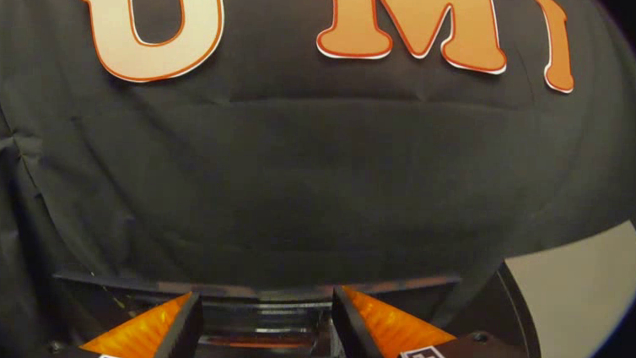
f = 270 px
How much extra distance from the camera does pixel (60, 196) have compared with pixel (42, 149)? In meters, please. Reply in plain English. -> Behind pixel (42, 149), at a greater camera distance, sits pixel (60, 196), by 0.057 metres.
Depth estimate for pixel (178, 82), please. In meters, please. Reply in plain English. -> The depth at pixel (178, 82) is 0.411 metres.
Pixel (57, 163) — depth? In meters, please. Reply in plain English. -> The distance between the lens and pixel (57, 163) is 0.419 metres.
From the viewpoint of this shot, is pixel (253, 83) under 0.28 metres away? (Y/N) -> N
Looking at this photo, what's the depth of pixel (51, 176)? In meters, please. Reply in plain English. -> The distance between the lens and pixel (51, 176) is 0.407 metres.
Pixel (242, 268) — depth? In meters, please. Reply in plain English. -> The distance between the lens and pixel (242, 268) is 0.680 metres.
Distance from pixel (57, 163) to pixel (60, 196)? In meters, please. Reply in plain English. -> As the crow flies, pixel (60, 196) to pixel (57, 163) is 0.097 metres.
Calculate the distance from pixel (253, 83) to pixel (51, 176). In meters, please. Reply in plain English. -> The vector from pixel (253, 83) to pixel (51, 176) has a length of 0.549 metres.
